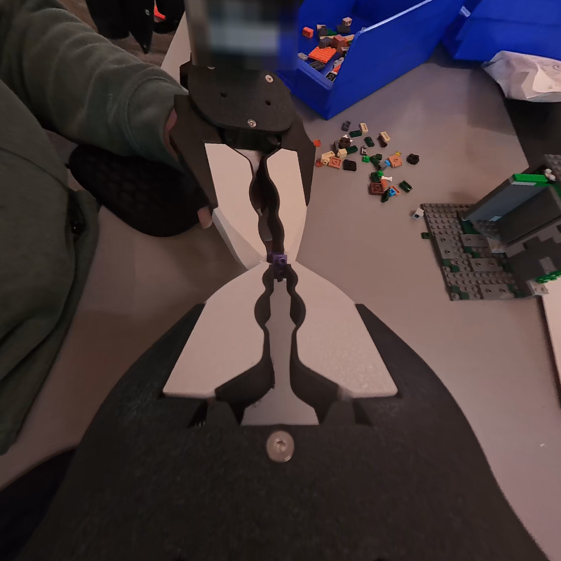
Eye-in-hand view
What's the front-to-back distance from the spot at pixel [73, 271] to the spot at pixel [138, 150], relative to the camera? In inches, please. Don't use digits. Two inches.
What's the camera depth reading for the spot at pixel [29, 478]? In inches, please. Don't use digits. Six inches.
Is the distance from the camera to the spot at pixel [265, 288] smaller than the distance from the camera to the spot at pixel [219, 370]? No.
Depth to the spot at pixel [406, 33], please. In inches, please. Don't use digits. Twelve inches.
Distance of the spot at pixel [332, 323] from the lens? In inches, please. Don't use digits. Three inches.
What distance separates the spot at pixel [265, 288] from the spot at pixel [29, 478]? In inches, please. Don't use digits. Nine inches.
